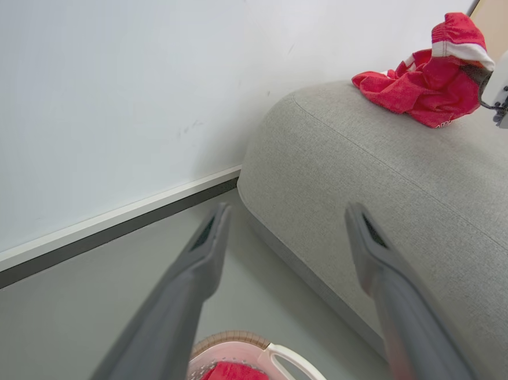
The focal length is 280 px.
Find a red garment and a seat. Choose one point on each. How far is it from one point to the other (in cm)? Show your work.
Red garment: at (420, 90), depth ≈ 39.9 cm
Seat: at (431, 211), depth ≈ 35.2 cm
Offset across the image ≈ 16.9 cm
Depth offset = 39.9 − 35.2 = 4.7 cm
Total distance = √(offset across the image² + depth offset²) = √(16.9² + 4.7²) = 17.5 cm
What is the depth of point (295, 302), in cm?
54.7
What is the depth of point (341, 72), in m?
0.790
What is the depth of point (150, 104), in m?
0.426
